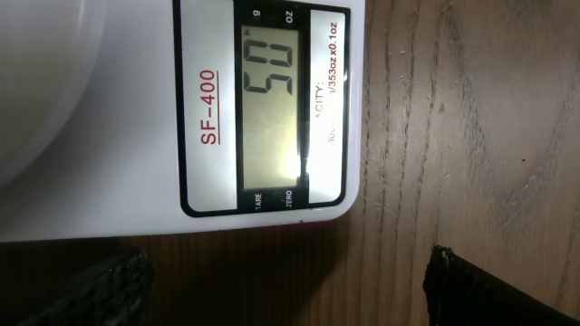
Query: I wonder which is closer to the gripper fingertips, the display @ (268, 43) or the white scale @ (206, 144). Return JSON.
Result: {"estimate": "white scale"}
